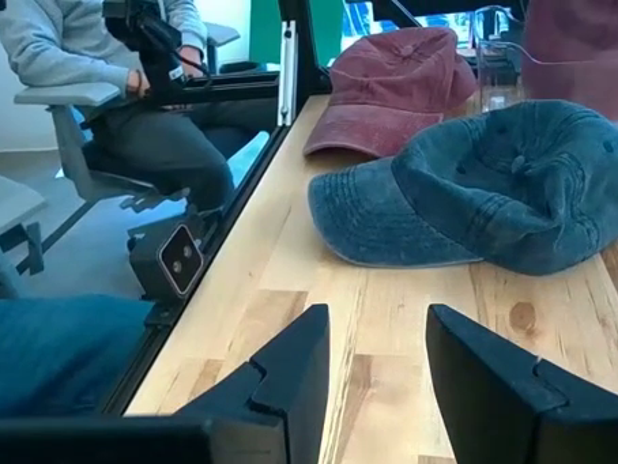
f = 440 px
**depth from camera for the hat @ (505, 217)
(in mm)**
306 millimeters from the camera.

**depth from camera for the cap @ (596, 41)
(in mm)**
424 millimeters from the camera.

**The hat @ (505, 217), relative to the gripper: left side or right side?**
right

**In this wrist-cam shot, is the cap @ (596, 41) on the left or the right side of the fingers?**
Right.

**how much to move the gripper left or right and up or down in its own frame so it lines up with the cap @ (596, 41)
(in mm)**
Go 235 millimeters right and 92 millimeters up.

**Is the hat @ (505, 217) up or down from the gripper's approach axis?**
Shift down.

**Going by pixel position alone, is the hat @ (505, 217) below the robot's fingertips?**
No.

